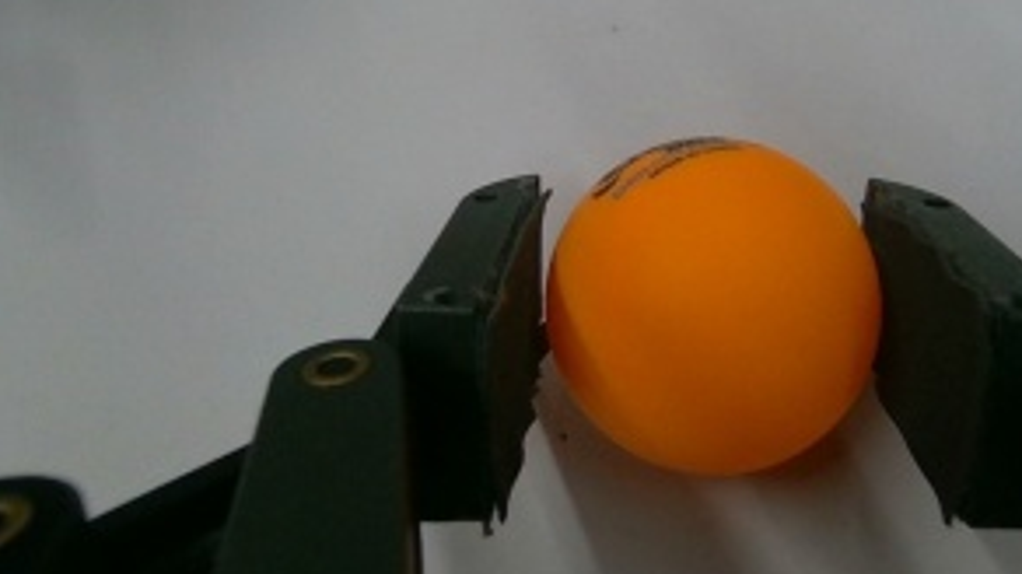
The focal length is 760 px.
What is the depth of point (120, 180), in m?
0.134
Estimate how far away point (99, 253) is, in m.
0.126
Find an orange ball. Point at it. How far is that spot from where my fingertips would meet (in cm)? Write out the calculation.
Where the fingertips would meet: at (685, 222), depth ≈ 11.2 cm
Orange ball: at (712, 309), depth ≈ 7.2 cm
Ahead = object depth − fingertip depth = 7.2 − 11.2 = -4.0 cm
Right of the fingertips ≈ -0.1 cm
Down from the fingertips ≈ 0.6 cm
Total distance = √(ahead² + right² + down²) = √((-4.0)² + (-0.1)² + 0.6²) = 4.0 cm
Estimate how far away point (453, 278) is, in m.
0.072
